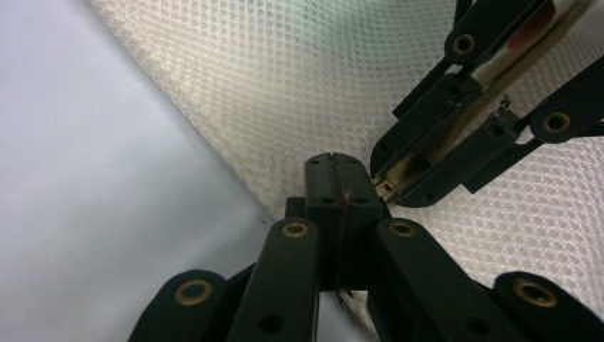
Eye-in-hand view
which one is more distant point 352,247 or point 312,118 That would be point 312,118.
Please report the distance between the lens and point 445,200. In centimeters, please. The camera is 12.0 cm from point 445,200.
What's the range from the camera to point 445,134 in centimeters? I'd say 9.4 cm.
